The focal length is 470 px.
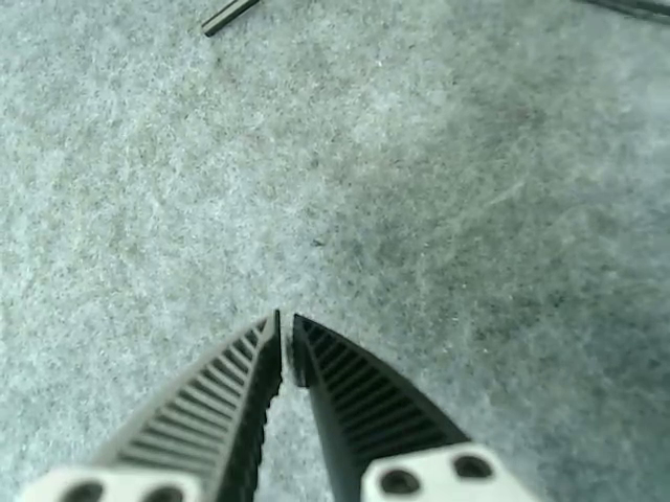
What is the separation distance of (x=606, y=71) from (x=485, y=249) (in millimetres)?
63

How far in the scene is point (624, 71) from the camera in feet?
0.45

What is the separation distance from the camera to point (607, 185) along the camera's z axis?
0.14 m

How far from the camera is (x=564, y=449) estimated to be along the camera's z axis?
135mm

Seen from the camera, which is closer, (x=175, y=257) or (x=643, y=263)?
(x=643, y=263)

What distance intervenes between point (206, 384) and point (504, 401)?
90mm

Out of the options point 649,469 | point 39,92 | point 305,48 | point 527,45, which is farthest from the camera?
point 39,92

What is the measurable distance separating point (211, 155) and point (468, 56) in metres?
0.10

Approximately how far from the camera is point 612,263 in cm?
13.5

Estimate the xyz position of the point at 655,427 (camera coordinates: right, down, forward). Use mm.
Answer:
(87, 48, 128)

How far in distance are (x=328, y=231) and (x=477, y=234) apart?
0.05 m

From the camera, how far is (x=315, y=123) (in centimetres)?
17.2

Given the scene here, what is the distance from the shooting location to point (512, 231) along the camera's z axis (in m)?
0.14

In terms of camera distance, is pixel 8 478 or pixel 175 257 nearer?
pixel 175 257

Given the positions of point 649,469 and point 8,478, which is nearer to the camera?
point 649,469

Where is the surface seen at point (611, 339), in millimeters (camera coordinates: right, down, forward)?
(78, 25, 133)

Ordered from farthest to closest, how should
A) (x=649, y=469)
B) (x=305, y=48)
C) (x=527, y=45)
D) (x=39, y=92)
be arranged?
(x=39, y=92) > (x=305, y=48) > (x=527, y=45) > (x=649, y=469)

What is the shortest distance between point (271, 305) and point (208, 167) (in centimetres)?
6.1

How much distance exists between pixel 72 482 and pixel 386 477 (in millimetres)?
48

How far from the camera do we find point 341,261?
0.16 meters

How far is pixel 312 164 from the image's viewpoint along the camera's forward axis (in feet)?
0.56

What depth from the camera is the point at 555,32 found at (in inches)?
5.75

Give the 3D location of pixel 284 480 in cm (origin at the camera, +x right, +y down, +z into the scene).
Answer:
(-1.7, 7.9, 16.3)
